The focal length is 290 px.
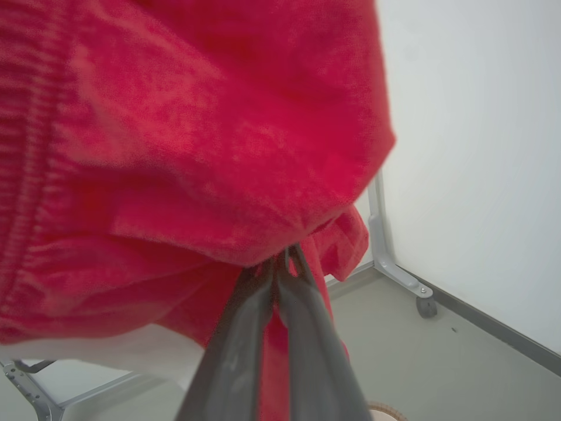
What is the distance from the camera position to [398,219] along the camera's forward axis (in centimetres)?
85.2

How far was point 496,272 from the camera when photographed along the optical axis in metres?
0.61

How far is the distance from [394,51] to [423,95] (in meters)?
0.12

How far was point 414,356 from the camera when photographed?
0.66 meters

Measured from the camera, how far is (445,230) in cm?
70.4

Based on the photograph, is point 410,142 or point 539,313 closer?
point 539,313

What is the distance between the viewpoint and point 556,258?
485mm

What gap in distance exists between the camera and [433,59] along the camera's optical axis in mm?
588

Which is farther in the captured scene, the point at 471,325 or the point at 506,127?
the point at 471,325

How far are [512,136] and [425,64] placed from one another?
0.23m

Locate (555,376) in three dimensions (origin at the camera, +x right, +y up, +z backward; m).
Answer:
(0.564, -0.338, -0.527)

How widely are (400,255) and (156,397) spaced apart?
806 millimetres

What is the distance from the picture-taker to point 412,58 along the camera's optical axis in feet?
2.07

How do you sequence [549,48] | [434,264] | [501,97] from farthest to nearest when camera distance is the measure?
1. [434,264]
2. [501,97]
3. [549,48]

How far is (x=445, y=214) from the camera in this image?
690mm

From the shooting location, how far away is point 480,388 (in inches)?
21.74

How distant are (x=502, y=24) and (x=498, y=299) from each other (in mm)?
542

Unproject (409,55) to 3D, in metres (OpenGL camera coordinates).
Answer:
(0.277, 0.331, -0.635)

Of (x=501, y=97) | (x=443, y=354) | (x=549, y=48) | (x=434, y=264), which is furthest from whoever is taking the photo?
(x=434, y=264)

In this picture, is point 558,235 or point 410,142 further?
point 410,142

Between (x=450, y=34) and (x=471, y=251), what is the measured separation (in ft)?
1.49

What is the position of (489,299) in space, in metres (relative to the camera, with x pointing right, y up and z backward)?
(0.490, -0.206, -0.646)

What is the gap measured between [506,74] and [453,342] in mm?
581
